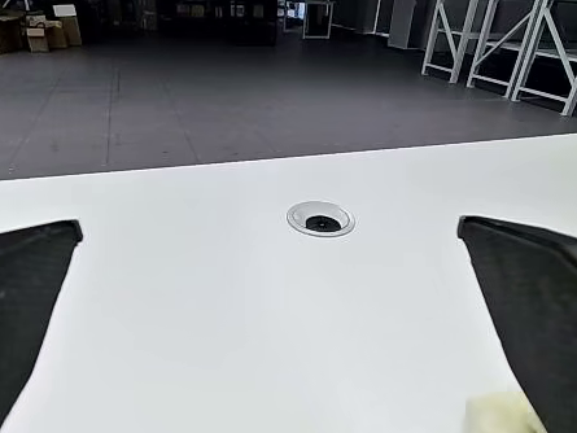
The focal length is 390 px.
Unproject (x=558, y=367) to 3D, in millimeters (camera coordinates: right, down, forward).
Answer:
(44, 25, 63)

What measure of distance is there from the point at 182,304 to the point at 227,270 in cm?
4.6

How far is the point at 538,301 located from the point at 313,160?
42.5 centimetres

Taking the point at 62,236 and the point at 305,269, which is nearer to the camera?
the point at 62,236

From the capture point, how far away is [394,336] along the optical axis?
0.257 meters

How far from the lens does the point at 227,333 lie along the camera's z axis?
25.3 centimetres

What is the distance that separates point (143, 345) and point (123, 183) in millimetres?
220

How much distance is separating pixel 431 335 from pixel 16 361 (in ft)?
0.789

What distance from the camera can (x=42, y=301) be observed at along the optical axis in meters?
0.083

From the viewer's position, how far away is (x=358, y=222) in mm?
374

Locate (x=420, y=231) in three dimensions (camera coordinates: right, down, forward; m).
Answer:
(0.124, 0.014, 0.365)

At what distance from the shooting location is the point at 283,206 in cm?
39.2

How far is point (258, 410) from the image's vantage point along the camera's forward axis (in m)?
0.209

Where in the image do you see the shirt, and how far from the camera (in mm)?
(507,431), 198 mm

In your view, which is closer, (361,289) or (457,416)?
(457,416)

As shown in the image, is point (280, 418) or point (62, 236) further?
point (280, 418)

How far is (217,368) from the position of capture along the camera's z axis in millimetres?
230

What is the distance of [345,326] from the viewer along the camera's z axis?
0.864ft
